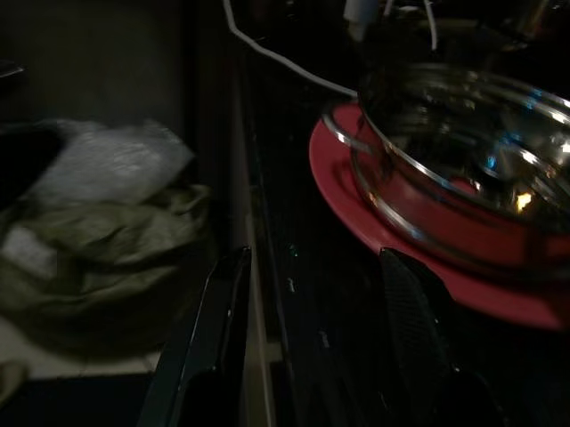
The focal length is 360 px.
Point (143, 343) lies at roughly 892 mm from the camera.
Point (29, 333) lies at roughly 803 mm from the camera.
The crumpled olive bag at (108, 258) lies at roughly 744 mm from the camera.
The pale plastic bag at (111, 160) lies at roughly 835 mm from the camera.
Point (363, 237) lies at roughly 178 mm from the camera.
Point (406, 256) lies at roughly 100 mm from the camera.
